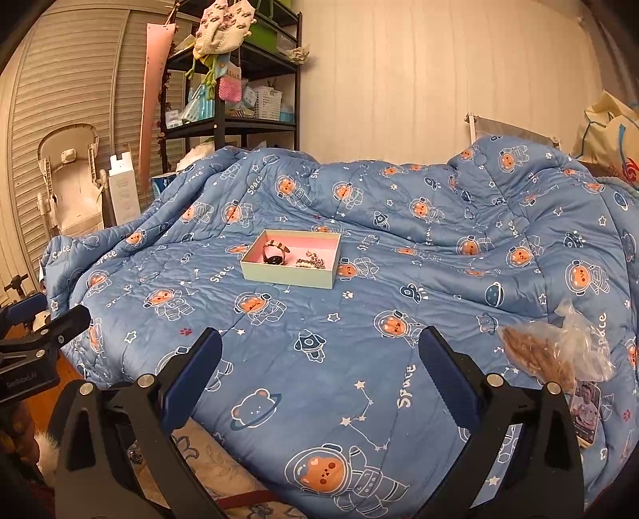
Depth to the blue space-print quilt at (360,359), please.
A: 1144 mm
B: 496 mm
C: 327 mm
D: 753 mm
C
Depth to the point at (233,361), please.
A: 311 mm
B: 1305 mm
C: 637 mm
A
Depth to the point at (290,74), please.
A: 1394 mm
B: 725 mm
A
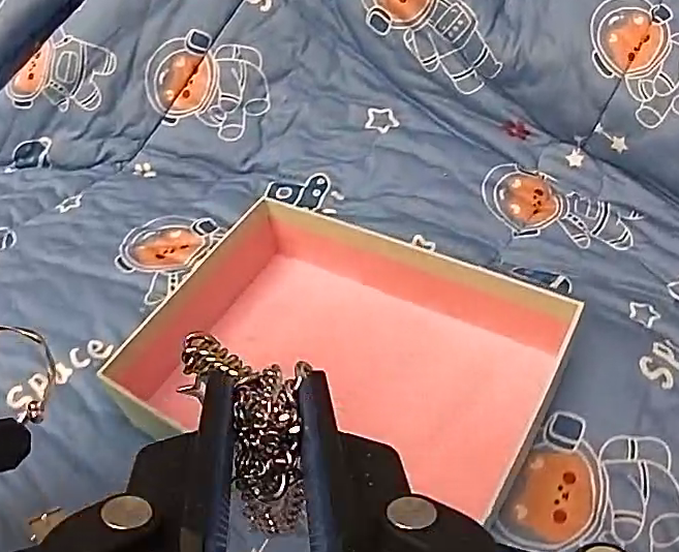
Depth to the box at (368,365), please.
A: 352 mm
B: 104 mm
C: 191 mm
A
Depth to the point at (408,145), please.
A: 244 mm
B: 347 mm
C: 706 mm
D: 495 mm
D
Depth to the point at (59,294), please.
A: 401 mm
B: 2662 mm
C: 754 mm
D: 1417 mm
A
